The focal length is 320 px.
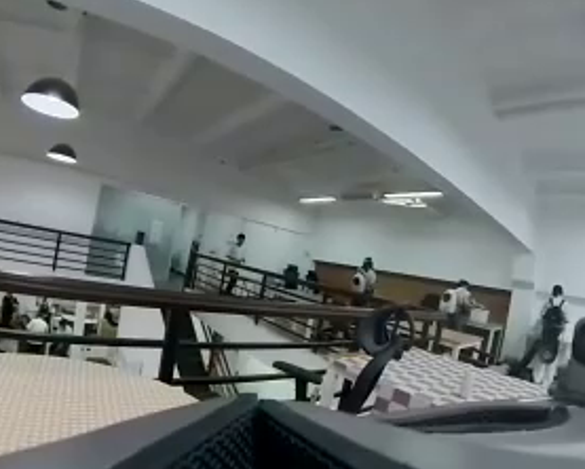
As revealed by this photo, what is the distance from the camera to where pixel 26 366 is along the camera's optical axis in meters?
0.74

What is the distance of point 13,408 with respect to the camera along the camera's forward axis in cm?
53.4

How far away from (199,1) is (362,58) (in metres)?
1.25

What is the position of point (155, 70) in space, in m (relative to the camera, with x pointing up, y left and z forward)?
(2.675, 2.153, 4.517)

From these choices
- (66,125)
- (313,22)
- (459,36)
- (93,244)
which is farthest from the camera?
(93,244)

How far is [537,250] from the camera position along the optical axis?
5482 mm

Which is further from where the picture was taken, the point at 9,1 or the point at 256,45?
the point at 9,1

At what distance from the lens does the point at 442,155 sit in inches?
111.35

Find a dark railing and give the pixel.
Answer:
[3, 290]

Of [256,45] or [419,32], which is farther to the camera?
[419,32]

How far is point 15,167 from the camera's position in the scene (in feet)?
17.50

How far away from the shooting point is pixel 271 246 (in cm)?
784.6

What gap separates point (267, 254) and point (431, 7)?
6155mm

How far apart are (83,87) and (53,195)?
101.70 inches

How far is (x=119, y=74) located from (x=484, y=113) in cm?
558.5

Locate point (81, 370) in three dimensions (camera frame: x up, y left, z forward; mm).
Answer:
(-444, 675, 843)

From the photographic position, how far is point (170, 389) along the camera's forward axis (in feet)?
3.00

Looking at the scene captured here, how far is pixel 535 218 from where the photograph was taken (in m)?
5.57
